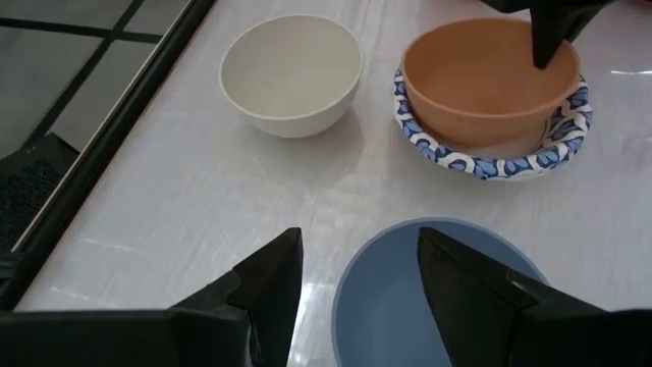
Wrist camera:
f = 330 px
Give me the depth of the orange bowl at x=489, y=75. Answer: 13.8 in.
What's the depth to the slate-blue bowl at x=389, y=301? Answer: 10.6 in.
What's the depth to pixel x=356, y=275? Answer: 9.6 in.
the depth at the blue-and-white patterned bowl at x=479, y=164? Answer: 10.9 in.
